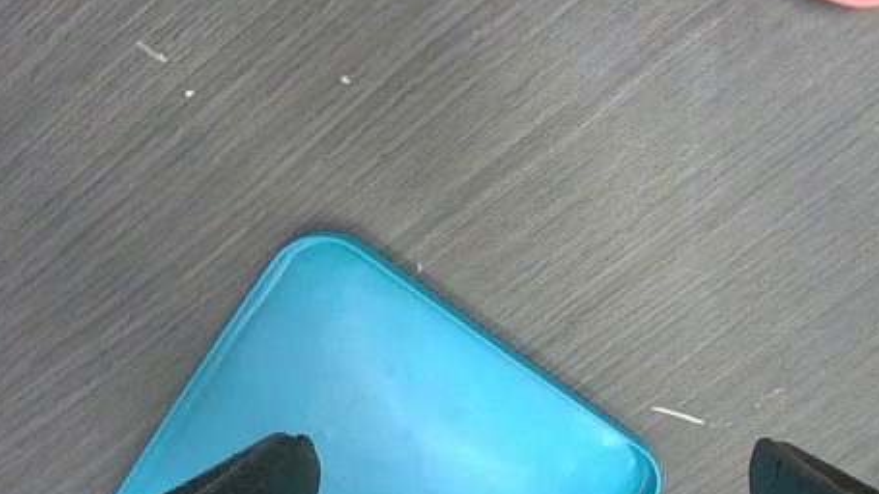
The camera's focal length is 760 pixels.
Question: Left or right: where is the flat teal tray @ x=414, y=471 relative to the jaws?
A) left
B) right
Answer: A

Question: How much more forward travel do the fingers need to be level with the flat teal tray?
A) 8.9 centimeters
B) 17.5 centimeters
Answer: A

